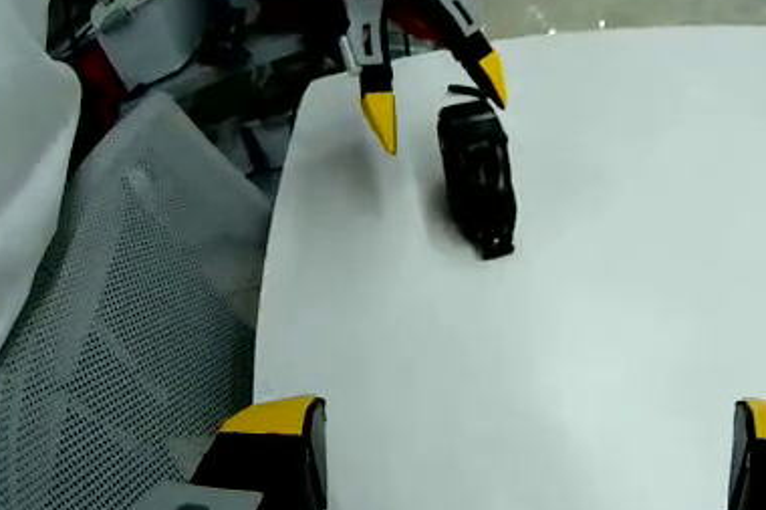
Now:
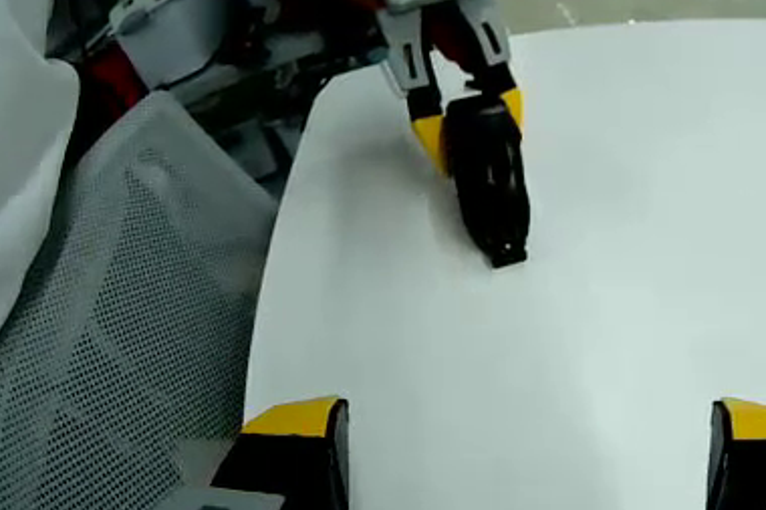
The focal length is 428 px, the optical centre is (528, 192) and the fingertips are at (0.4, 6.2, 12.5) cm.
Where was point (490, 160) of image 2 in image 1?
[482, 161]
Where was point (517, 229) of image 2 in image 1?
[506, 225]
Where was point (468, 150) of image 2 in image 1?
[460, 151]
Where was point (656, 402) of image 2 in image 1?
[634, 394]
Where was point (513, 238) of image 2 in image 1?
[501, 233]
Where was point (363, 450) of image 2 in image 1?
[350, 445]
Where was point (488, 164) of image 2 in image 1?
[480, 165]
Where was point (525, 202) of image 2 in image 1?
[511, 201]
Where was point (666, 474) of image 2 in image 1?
[644, 473]
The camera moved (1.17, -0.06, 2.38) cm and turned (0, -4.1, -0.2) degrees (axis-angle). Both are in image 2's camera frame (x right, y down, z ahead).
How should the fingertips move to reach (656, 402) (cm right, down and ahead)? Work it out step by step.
In image 1: (634, 394)
Lens distortion: too large to triangulate
Estimated depth ≈ 19.6 cm
Right of the camera ≈ 6.6 cm
Down from the camera ≈ 10.8 cm
From the fingertips = (right, down, depth) - fingertips = (6.6, 10.8, 19.6) - (0.4, 6.2, 12.5) = (6.2, 4.6, 7.1) cm
Is that point where the fingertips would close? no
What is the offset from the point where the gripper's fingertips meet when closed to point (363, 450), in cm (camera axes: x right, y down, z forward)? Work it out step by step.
In image 1: (350, 445)
Lens distortion: too large to triangulate
Estimated depth ≈ 18.1 cm
Right of the camera ≈ -8.5 cm
Down from the camera ≈ 13.4 cm
From the fingertips = (right, down, depth) - fingertips = (-8.5, 13.4, 18.1) - (0.4, 6.2, 12.5) = (-8.9, 7.2, 5.6) cm
Is that point where the fingertips would close? no
